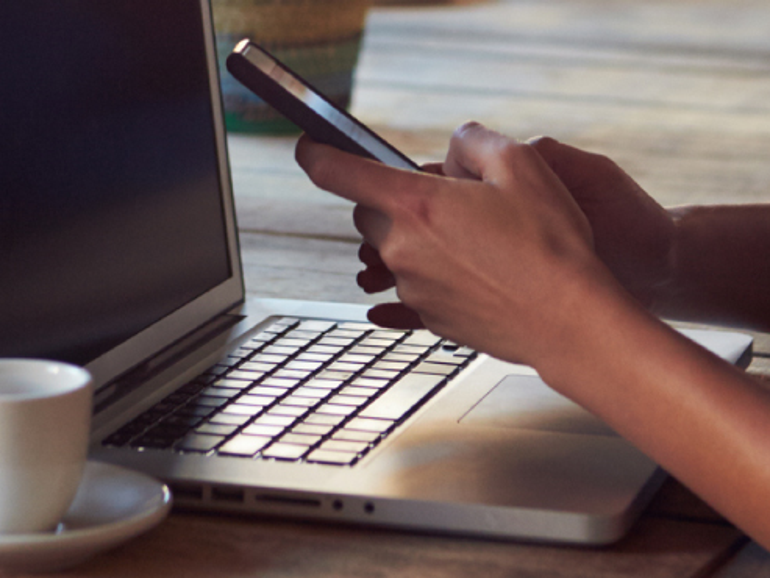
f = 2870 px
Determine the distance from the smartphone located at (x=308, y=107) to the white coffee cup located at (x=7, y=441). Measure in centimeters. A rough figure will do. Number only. 22
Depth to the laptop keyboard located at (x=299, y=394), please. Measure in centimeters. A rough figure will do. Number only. 129
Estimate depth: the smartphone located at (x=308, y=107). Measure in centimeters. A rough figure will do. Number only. 121
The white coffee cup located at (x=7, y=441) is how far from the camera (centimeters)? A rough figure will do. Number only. 108
